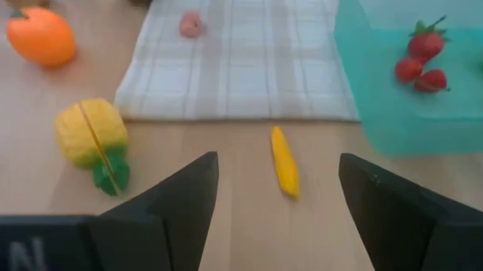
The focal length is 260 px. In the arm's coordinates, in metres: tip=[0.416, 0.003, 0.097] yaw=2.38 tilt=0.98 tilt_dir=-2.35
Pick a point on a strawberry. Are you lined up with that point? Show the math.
Strawberry: at (425, 46)
Spot straight below the gripper: (261, 231)
Gap right in the image ≈ 0.171 m
Gap up in the image ≈ 0.176 m
Image right, in the arm's axes = (cos(yaw), sin(yaw)) = (cos(2.38), sin(2.38)) = (-0.724, 0.690)
Image up, in the arm's axes = (-sin(yaw), cos(yaw)) = (-0.690, -0.724)
Move = gap right × image right + gap up × image up = 0.171 × (-0.724, 0.690) + 0.176 × (-0.690, -0.724) = (-0.245, -0.009) m
New position = tip + move = (0.416, 0.003) + (-0.245, -0.009) = (0.171, -0.006) m
Length of the move = √((-0.245)² + (-0.009)²) = 0.245 m
Lined up (within 0.02 m)? 0.245 ≥ 0.02, so no
